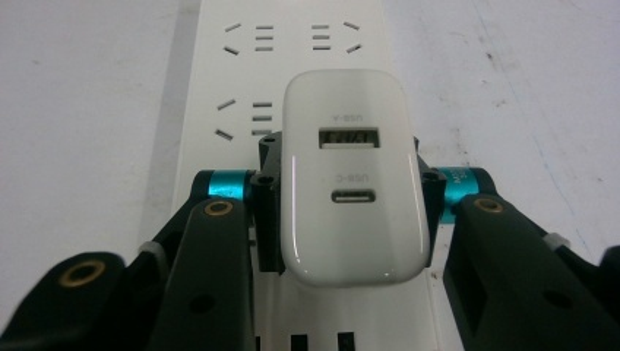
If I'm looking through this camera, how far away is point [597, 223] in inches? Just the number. 5.6
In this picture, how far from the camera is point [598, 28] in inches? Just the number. 7.4
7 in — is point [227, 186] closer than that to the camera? yes
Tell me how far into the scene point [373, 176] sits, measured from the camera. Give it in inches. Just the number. 3.1
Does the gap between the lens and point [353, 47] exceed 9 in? no
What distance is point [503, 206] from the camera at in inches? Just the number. 2.9
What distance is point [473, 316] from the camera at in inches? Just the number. 2.6
